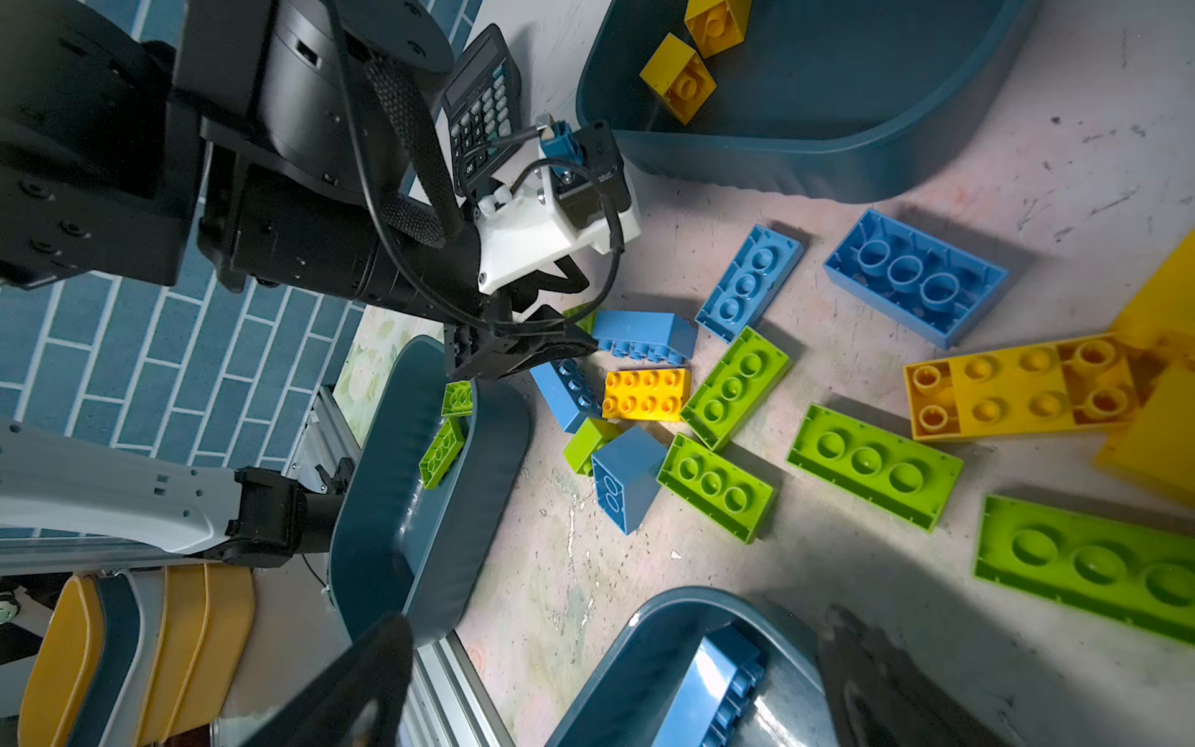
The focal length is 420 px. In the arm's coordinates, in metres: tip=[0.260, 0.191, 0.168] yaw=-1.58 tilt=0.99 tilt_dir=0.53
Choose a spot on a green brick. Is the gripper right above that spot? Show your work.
Green brick: at (1089, 574)
Where the gripper would land: (796, 581)
Error right in the image ~ 0.103 m
Error up in the image ~ 0.007 m
Image right, in the arm's axes = (cos(yaw), sin(yaw)) = (cos(-1.58), sin(-1.58)) = (-0.009, -1.000)
Image up, in the arm's axes = (-sin(yaw), cos(yaw)) = (1.000, -0.009)
Move = error right * image right + error up * image up = 0.103 * (-0.009, -1.000) + 0.007 * (1.000, -0.009) = (0.006, -0.103) m
New position = tip + move = (0.260, 0.191) + (0.006, -0.103) = (0.266, 0.088) m
Distance to move = sqrt(0.006**2 + (-0.103)**2) = 0.103 m
Lined up (within 0.02 m)? 0.103 >= 0.02, so no
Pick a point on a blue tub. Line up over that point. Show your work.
Blue tub: at (412, 538)
Where the gripper would land: (796, 581)
Error right in the image ~ -0.380 m
Error up in the image ~ 0.026 m
Image right, in the arm's axes = (cos(yaw), sin(yaw)) = (cos(-1.58), sin(-1.58)) = (-0.009, -1.000)
Image up, in the arm's axes = (-sin(yaw), cos(yaw)) = (1.000, -0.009)
Move = error right * image right + error up * image up = -0.380 * (-0.009, -1.000) + 0.026 * (1.000, -0.009) = (0.029, 0.380) m
New position = tip + move = (0.260, 0.191) + (0.029, 0.380) = (0.289, 0.571) m
Distance to move = sqrt(0.029**2 + 0.380**2) = 0.381 m
Lined up to begin with (within 0.02 m)? 0.381 >= 0.02, so no
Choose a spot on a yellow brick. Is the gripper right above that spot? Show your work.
Yellow brick: at (645, 395)
Where the gripper would land: (796, 581)
Error right in the image ~ -0.077 m
Error up in the image ~ 0.105 m
Image right, in the arm's axes = (cos(yaw), sin(yaw)) = (cos(-1.58), sin(-1.58)) = (-0.009, -1.000)
Image up, in the arm's axes = (-sin(yaw), cos(yaw)) = (1.000, -0.009)
Move = error right * image right + error up * image up = -0.077 * (-0.009, -1.000) + 0.105 * (1.000, -0.009) = (0.106, 0.076) m
New position = tip + move = (0.260, 0.191) + (0.106, 0.076) = (0.366, 0.267) m
Distance to move = sqrt(0.106**2 + 0.076**2) = 0.130 m
Lined up (within 0.02 m)? 0.130 >= 0.02, so no
